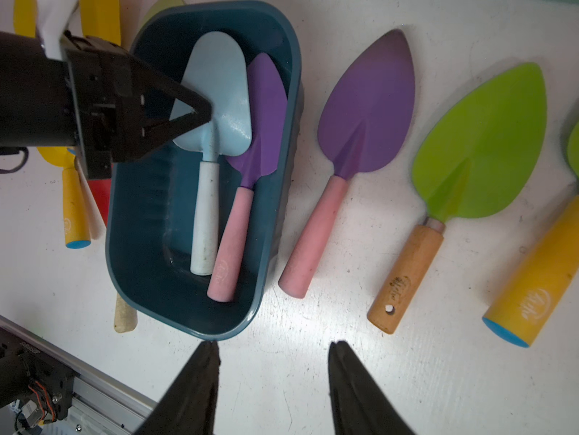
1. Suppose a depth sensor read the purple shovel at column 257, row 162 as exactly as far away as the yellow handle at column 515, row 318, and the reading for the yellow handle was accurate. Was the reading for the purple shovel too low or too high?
too low
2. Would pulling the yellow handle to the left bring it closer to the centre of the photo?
yes
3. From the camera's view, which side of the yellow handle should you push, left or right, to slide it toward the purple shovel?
right
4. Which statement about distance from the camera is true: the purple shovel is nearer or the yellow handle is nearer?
the yellow handle is nearer
